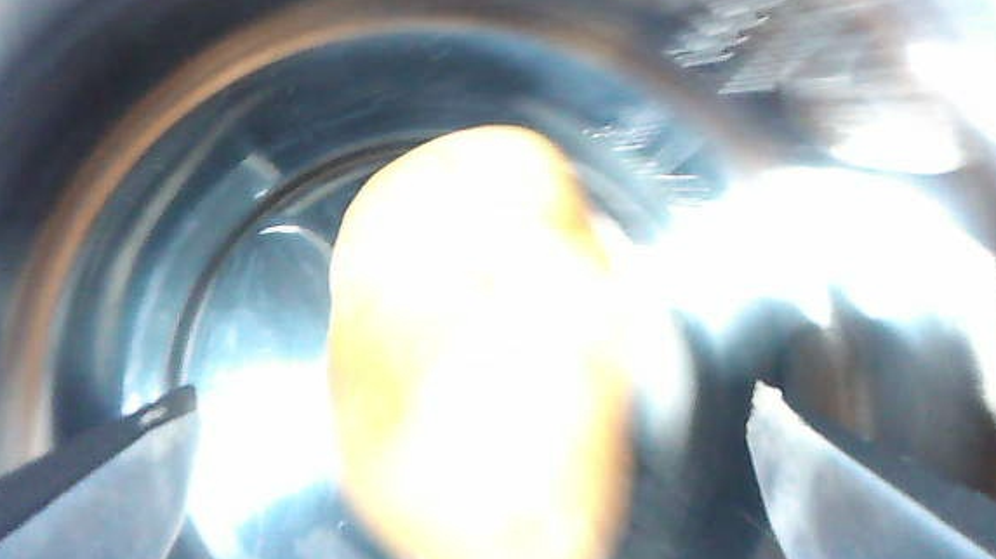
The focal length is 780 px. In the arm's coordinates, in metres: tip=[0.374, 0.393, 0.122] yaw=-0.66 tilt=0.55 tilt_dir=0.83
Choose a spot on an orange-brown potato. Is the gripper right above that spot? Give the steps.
Orange-brown potato: pixel (477, 361)
Where the gripper would land: (478, 405)
Offset right in the image ≈ -0.001 m
Offset up in the image ≈ 0.007 m
Image right, in the arm's axes = (cos(yaw), sin(yaw)) = (cos(-0.66), sin(-0.66)) = (0.790, -0.613)
Image up, in the arm's axes = (-sin(yaw), cos(yaw)) = (0.613, 0.790)
Move = offset right * image right + offset up * image up = -0.001 * (0.790, -0.613) + 0.007 * (0.613, 0.790) = (0.004, 0.006) m
Target = tip + move = (0.374, 0.393) + (0.004, 0.006) = (0.378, 0.399) m
Distance to move = sqrt(0.004^2 + 0.006^2) = 0.007 m
Lined up (within 0.02 m)? 0.007 < 0.02, so yes
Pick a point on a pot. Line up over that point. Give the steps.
Pot: pixel (101, 188)
Where the gripper would land: (478, 405)
Offset right in the image ≈ -0.084 m
Offset up in the image ≈ 0.048 m
Image right, in the arm's axes = (cos(yaw), sin(yaw)) = (cos(-0.66), sin(-0.66)) = (0.790, -0.613)
Image up, in the arm's axes = (-sin(yaw), cos(yaw)) = (0.613, 0.790)
Move = offset right * image right + offset up * image up = -0.084 * (0.790, -0.613) + 0.048 * (0.613, 0.790) = (-0.037, 0.089) m
Target = tip + move = (0.374, 0.393) + (-0.037, 0.089) = (0.337, 0.482) m
Distance to move = sqrt((-0.037)^2 + 0.089^2) = 0.096 m
Lined up before moving (within 0.02 m)? 0.096 >= 0.02, so no
